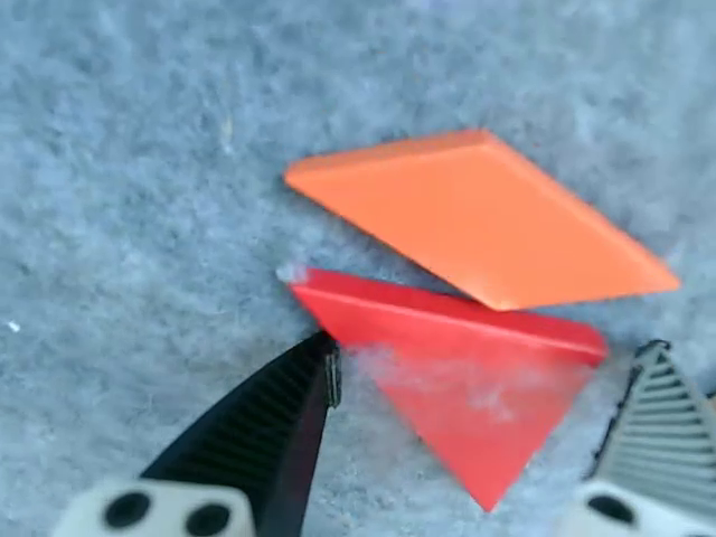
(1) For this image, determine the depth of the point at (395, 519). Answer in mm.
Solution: 163 mm
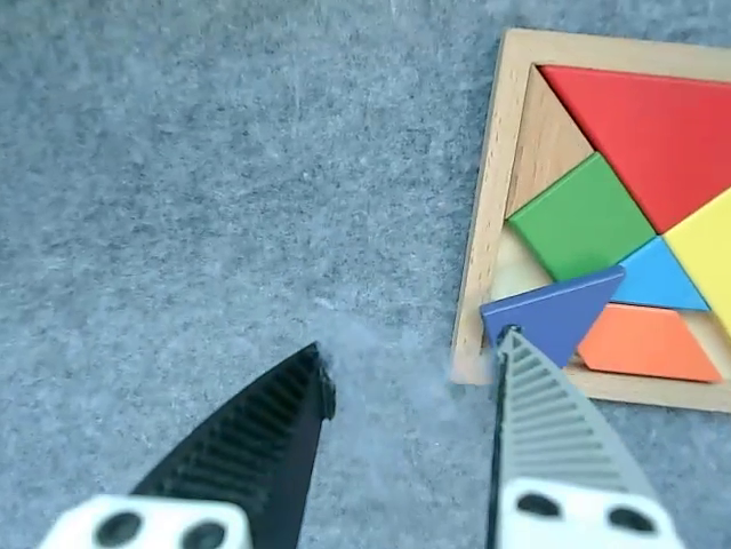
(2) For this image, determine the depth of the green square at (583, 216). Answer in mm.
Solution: 168 mm
